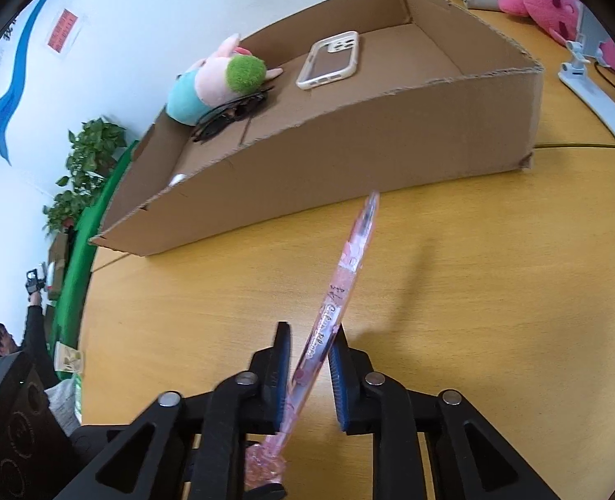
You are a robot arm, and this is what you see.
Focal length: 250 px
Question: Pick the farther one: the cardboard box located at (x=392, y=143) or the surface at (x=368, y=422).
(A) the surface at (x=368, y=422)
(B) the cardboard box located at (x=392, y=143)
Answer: (B)

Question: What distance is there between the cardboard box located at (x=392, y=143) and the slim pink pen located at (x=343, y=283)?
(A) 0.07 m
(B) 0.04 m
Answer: (A)

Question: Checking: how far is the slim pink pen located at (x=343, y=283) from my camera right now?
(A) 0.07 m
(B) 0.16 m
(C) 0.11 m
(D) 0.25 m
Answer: (C)

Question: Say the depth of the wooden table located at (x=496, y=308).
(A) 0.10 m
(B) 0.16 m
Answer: (A)

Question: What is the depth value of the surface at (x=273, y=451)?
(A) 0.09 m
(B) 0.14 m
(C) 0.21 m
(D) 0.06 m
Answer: (A)

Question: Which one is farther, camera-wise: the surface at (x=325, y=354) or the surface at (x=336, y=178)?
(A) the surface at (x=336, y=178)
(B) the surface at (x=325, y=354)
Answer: (A)

